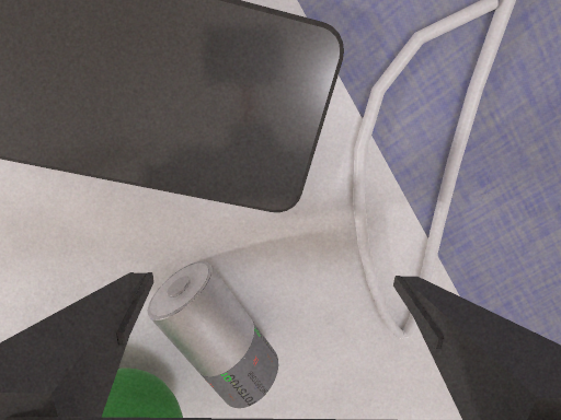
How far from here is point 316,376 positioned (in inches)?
7.69

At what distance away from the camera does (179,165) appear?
12.6 cm

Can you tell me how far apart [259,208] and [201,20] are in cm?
7.4

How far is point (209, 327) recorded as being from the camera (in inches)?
5.22

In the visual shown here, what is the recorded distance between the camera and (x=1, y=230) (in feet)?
0.451

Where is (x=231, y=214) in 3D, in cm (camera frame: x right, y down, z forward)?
(-2.3, 0.2, 14.6)

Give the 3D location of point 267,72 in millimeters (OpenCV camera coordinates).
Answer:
(-5, -50, 115)

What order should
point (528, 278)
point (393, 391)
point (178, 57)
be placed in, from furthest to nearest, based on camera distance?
point (393, 391)
point (528, 278)
point (178, 57)

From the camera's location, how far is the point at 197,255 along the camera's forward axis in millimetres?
153

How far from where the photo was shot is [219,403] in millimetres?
197

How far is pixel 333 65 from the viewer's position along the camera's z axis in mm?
116

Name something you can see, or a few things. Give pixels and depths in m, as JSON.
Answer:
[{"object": "battery", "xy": [215, 334], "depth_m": 0.134}, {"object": "phone", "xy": [109, 71], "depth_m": 0.108}]

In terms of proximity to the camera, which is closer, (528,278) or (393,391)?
(528,278)

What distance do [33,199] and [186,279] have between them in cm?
7.6

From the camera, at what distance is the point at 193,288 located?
134 mm

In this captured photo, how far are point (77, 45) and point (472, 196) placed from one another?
0.173 m

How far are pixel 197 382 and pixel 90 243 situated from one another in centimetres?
10.2

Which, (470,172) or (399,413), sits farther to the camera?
(399,413)
